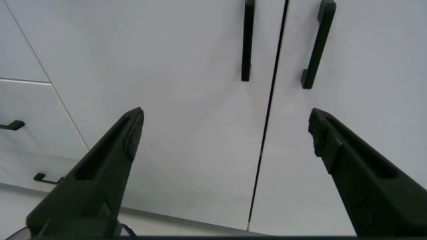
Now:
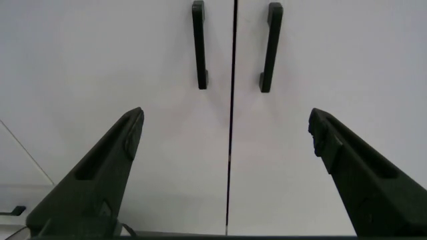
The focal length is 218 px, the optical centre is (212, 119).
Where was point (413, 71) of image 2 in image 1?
out of view
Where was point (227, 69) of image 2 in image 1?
[270, 63]
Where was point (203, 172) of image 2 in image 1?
[233, 165]
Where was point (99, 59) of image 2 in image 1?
[150, 48]
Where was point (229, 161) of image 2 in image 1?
[260, 156]
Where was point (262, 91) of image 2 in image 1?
[304, 87]
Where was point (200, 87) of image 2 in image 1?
[242, 79]
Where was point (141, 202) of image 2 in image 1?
[168, 189]
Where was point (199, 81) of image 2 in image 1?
[242, 73]
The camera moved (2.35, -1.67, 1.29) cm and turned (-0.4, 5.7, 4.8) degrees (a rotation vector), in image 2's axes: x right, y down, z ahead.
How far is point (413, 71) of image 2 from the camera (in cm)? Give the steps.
In image 1: out of view, so can't triangulate
Estimated depth ≈ 26.4 cm
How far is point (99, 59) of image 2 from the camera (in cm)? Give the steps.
In image 1: (150, 48)
Lens distortion: small
With the camera's turn undone = (150, 48) rotated by (0.4, -5.7, -4.8) degrees = (120, 50)
Shift in x = 120 - 99 = 21 px
Pixels from centre = 120 - 212 = -92 px
Depth = (focal length × move right - pixels from centre × move ahead) / shift = (218 × 2.35 - (-92) × 1.29) / 21 = (512.3 - (-118.68)) / 21 = 630.98 / 21 = 30.0 cm
